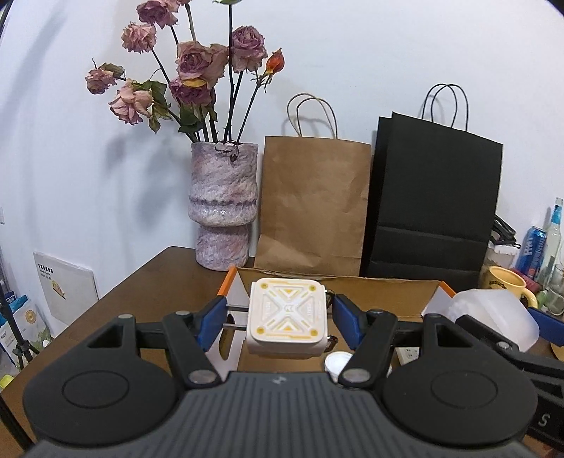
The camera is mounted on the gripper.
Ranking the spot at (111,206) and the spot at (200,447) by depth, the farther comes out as the spot at (111,206).
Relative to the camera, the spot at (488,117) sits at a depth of 43 cm.
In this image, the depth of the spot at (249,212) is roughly 48 cm.
